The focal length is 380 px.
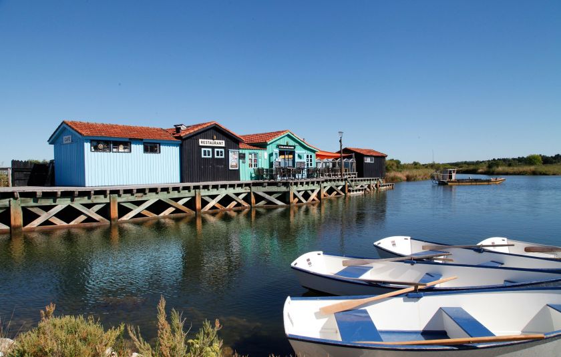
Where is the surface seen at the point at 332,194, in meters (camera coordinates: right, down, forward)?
(5.19, 1.61, 37.69)

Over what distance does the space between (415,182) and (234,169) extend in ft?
148

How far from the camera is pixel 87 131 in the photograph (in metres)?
21.8

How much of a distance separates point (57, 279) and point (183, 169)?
1528 centimetres

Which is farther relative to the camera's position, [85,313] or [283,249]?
[283,249]

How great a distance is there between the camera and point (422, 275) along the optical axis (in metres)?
9.23

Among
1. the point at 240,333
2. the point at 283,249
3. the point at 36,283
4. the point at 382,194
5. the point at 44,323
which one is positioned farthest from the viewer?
the point at 382,194

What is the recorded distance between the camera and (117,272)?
12.2 m

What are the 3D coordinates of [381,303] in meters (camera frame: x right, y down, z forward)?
(1.84, 2.27, 6.84)

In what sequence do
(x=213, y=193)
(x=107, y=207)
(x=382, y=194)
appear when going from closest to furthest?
(x=107, y=207)
(x=213, y=193)
(x=382, y=194)

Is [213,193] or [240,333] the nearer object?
[240,333]

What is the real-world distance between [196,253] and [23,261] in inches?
235

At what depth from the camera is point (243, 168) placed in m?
30.2

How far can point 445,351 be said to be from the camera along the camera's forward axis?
206 inches

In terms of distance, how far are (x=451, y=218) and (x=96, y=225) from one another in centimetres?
2099

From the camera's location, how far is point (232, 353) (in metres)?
6.96

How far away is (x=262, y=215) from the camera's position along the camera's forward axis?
82.7 ft

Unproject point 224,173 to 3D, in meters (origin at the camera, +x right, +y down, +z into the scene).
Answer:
(-4.24, -0.41, 28.62)

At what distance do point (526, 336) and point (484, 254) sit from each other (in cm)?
599

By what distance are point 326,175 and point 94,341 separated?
3435 centimetres

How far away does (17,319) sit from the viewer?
8594 millimetres

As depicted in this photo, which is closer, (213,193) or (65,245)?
(65,245)

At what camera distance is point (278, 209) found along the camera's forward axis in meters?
28.2
